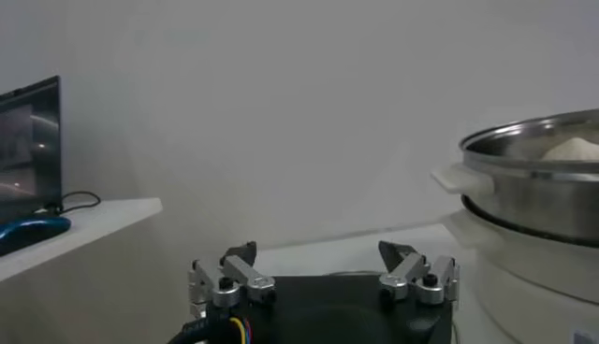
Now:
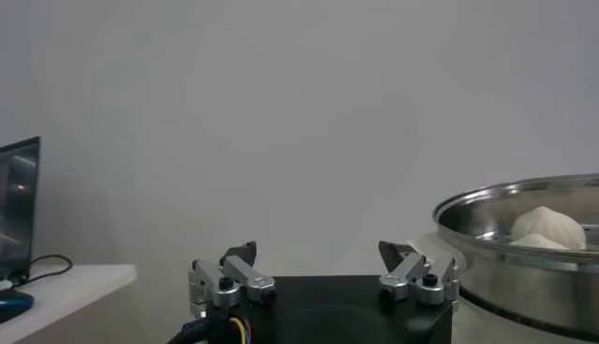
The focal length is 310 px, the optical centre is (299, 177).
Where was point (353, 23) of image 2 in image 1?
out of view
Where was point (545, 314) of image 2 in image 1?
[575, 229]
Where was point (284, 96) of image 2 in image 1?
[302, 33]
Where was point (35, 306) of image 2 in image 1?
[71, 228]
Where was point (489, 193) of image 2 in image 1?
[520, 127]
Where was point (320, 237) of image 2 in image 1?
[338, 181]
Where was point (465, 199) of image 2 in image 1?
[495, 133]
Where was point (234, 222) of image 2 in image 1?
[252, 166]
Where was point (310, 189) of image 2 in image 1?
[328, 131]
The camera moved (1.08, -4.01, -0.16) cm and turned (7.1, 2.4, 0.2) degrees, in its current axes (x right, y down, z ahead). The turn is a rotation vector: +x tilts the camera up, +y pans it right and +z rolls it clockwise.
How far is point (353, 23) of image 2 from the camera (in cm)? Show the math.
Same point in image 1: out of view, so can't triangulate
Depth by eye ≈ 62.9 cm
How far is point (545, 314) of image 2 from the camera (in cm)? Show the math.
Same point in image 1: (575, 229)
Lens distortion: small
Without the rotation = (575, 229) rotated by (-7.1, -2.4, -0.2) degrees = (560, 266)
Disparity in y = 266 − 314 = -48 px
Pixels from centre = 266 − 177 = 89 px
Depth = (focal length × move down − pixels from centre × move ahead) / disparity = (310 × (-4.01) − 89 × (-0.16)) / (-48) = (-1243.1 − (-14.24)) / (-48) = -1228.86 / (-48) = 25.6 cm
